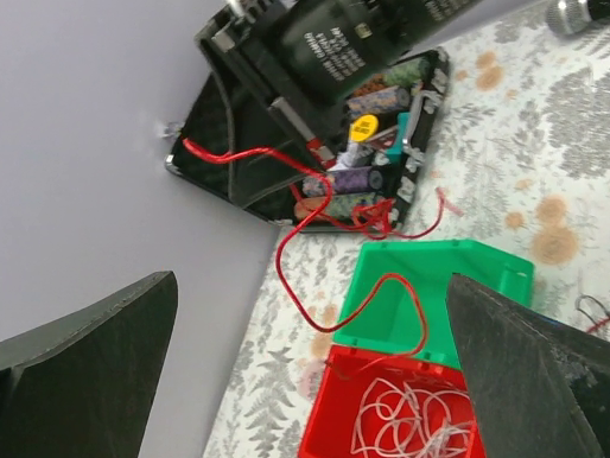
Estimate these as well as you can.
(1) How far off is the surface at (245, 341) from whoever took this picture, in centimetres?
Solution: 75.1 centimetres
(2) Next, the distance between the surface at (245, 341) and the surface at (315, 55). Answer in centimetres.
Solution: 58.8 centimetres
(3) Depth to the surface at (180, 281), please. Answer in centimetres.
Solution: 68.8 centimetres
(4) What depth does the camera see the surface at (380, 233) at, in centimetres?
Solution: 63.8 centimetres
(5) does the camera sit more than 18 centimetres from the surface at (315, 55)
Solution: Yep
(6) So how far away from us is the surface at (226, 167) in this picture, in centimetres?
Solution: 73.1 centimetres
